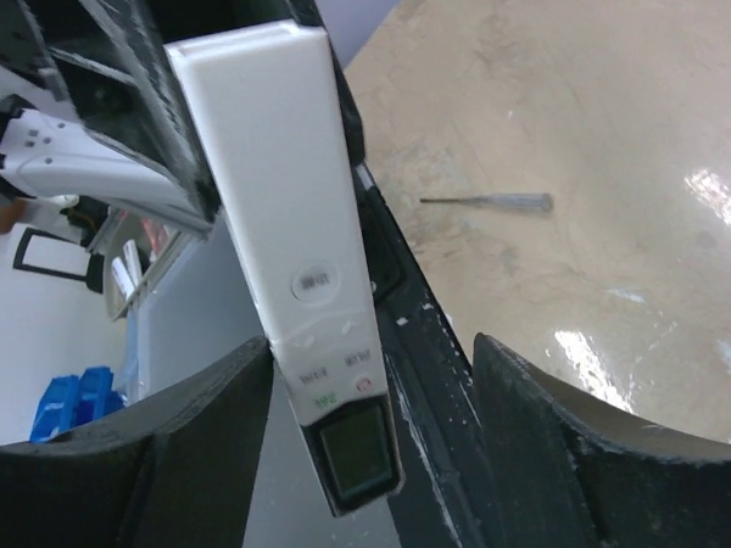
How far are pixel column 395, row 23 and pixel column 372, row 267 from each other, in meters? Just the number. 0.322
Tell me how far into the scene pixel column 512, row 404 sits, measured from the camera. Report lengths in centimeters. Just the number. 10.2
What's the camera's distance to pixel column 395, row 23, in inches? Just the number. 23.1
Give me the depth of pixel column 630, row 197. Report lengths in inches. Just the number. 12.4
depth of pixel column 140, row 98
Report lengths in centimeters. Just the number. 14.1
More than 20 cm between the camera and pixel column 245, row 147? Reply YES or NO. NO
